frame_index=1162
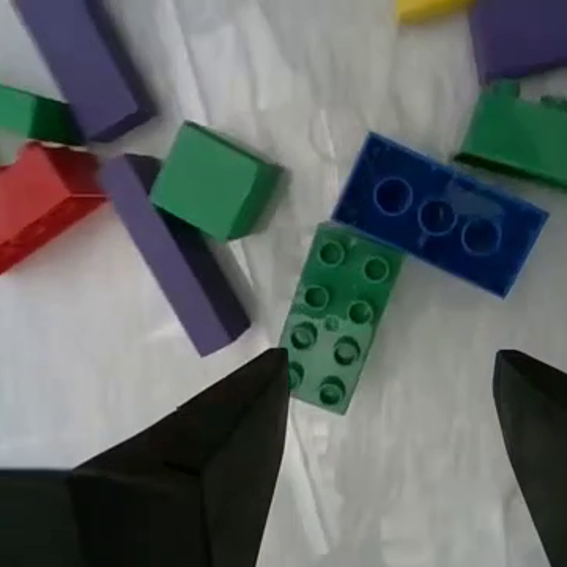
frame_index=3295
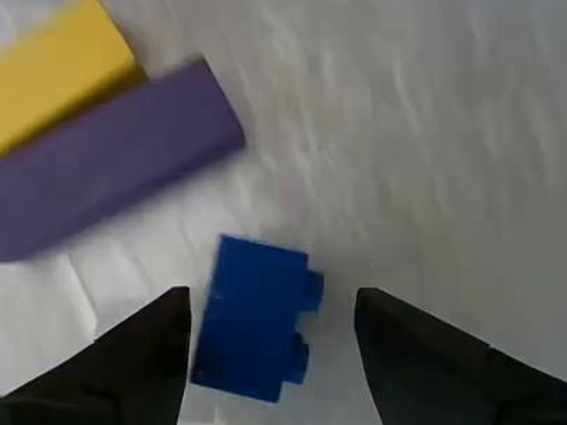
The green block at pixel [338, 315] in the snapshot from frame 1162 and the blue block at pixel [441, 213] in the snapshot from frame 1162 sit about 4.9 centimetres from each other.
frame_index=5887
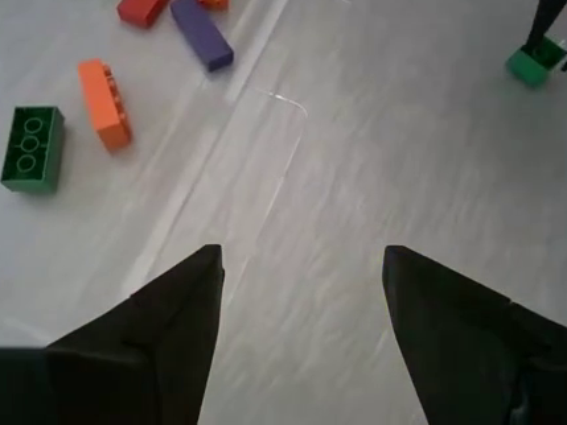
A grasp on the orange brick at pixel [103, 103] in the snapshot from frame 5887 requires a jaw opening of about 2.6 centimetres.
